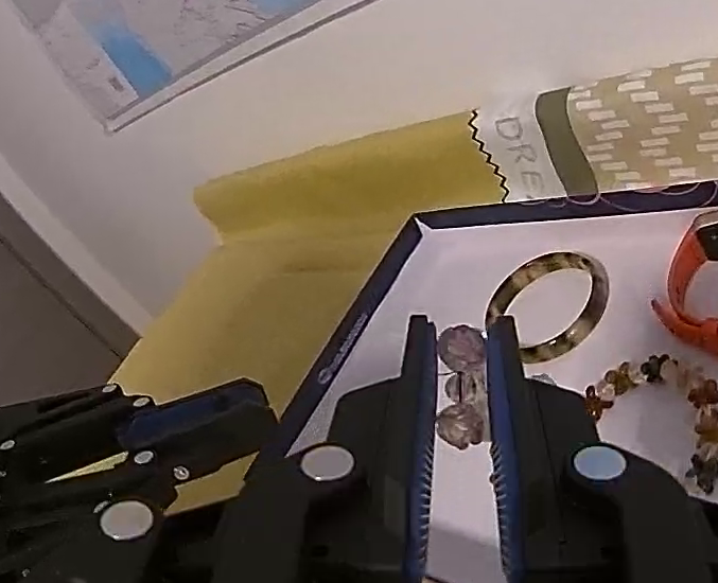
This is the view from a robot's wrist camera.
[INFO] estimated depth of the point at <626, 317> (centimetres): 26.6
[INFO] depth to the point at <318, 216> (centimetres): 56.3
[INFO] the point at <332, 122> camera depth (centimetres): 51.9
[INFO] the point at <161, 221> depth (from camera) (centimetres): 97.0
